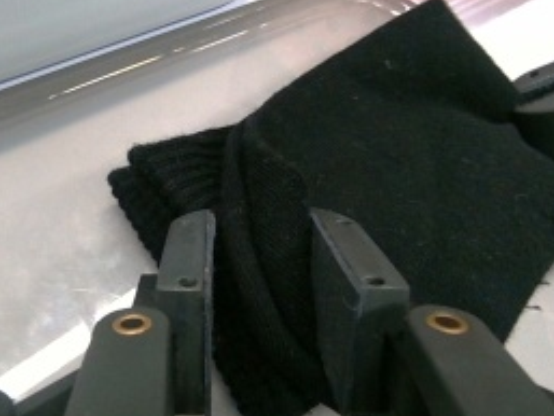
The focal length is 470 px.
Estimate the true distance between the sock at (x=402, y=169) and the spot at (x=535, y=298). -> 2.5 in
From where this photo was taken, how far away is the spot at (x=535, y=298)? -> 5.9 in
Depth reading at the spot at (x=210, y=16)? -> 7.0 in
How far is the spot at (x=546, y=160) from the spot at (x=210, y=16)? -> 4.8 in
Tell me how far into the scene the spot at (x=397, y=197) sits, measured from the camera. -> 4.6 in
